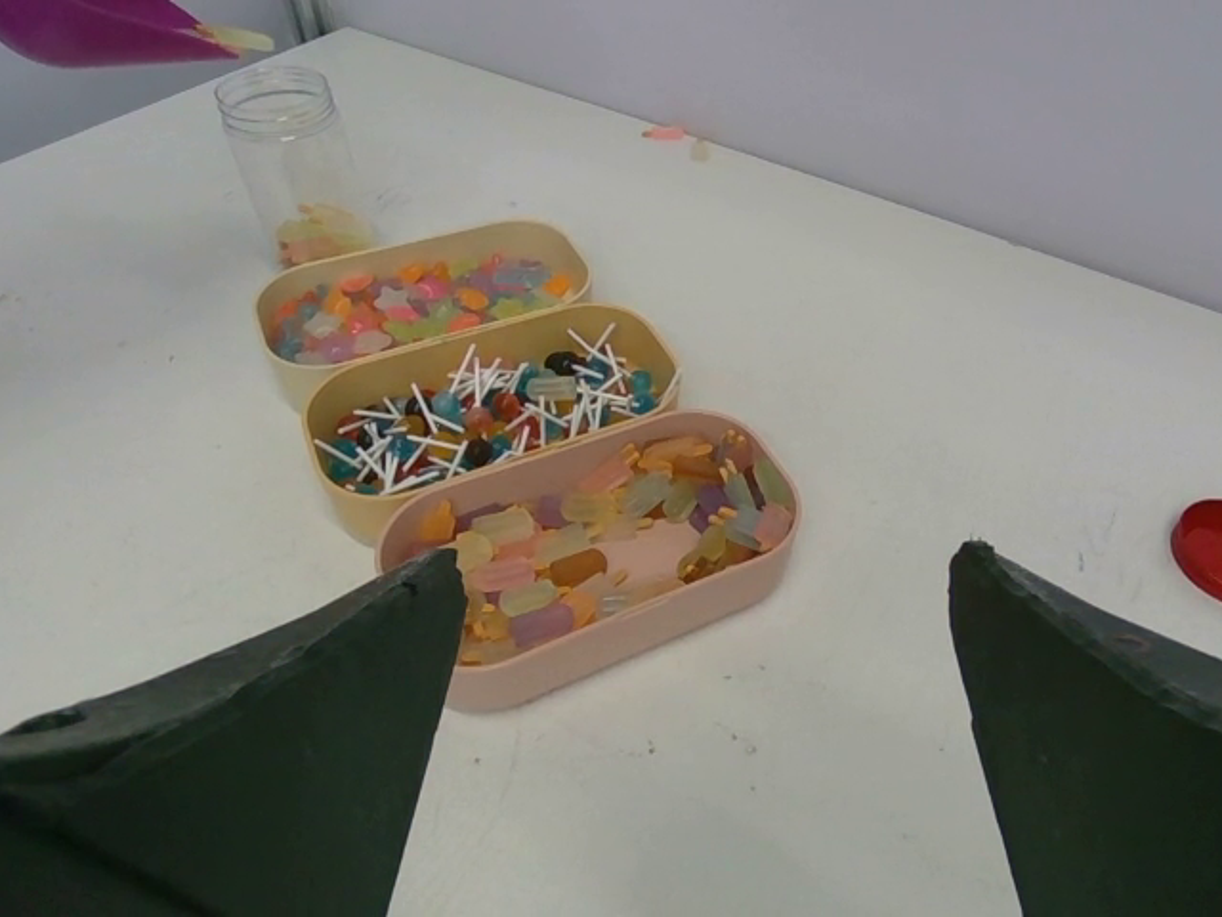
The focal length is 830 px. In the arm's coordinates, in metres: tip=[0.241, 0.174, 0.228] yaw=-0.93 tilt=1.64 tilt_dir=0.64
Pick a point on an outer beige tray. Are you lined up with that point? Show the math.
Outer beige tray: pixel (499, 686)
Where the gripper would land if lowered straight down: (677, 910)
Error right in the image ≈ -0.075 m
Error up in the image ≈ 0.075 m
Image right, in the arm's axes = (cos(yaw), sin(yaw)) = (cos(-0.93), sin(-0.93)) = (0.598, -0.802)
Image up, in the arm's axes = (-sin(yaw), cos(yaw)) = (0.802, 0.598)
Move = error right × image right + error up × image up = -0.075 × (0.598, -0.802) + 0.075 × (0.802, 0.598) = (0.015, 0.105) m
Goal = tip + move = (0.241, 0.174) + (0.015, 0.105) = (0.256, 0.279) m
Length of the move = √(0.015² + 0.105²) = 0.106 m
Lined up (within 0.02 m)? 0.106 ≥ 0.02, so no
